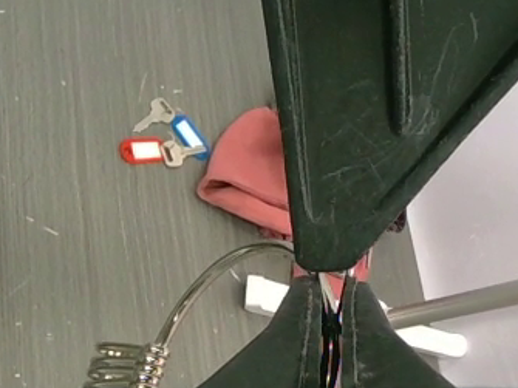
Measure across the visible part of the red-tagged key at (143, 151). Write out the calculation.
True span ≈ 3.7 cm
Endpoints: (119, 151), (161, 151)
Span in the image = 161 - 119 = 42 px
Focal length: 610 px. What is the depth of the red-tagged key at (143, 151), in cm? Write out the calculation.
Depth = focal length * true span / span in the image = 610 * 3.7 / 42 = 53.7 cm
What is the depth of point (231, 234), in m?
0.590
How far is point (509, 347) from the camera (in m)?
0.769
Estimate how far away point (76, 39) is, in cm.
52.4
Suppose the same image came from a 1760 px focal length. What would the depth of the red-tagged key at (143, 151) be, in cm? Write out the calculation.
Depth = focal length * true span / span in the image = 1760 * 3.7 / 42 = 155.0 cm
